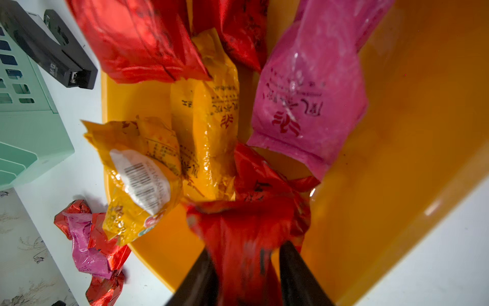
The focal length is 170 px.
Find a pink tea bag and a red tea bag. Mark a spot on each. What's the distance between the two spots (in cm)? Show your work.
Pink tea bag: pixel (311, 101), depth: about 7.2 cm
Red tea bag: pixel (238, 18), depth: about 8.6 cm
Difference in the image plane: about 5.3 cm
Depth difference = 8.6 - 7.2 = 1.4 cm
Distance = sqrt(difference in the image plane^2 + depth difference^2) = sqrt(5.3^2 + 1.4^2) = 5.5 cm
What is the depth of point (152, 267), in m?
0.131
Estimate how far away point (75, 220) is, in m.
0.270
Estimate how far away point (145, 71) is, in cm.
8.0
